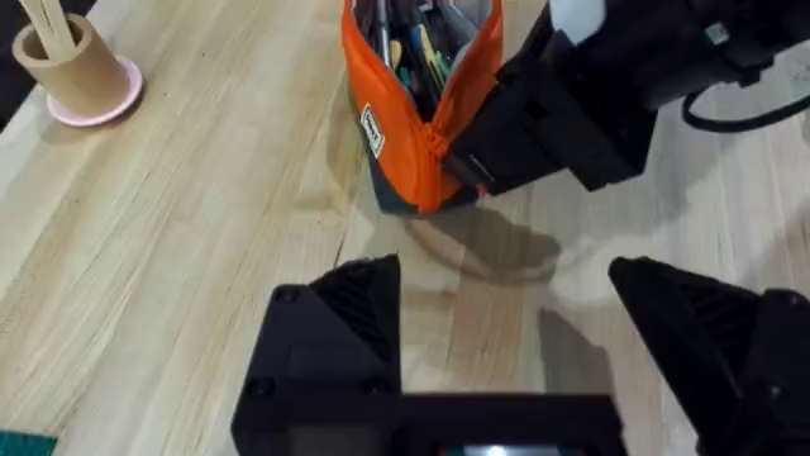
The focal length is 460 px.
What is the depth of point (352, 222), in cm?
35.2
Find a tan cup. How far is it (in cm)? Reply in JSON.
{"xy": [76, 63], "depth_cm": 35.3}
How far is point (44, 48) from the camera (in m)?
0.362
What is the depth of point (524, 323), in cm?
31.5
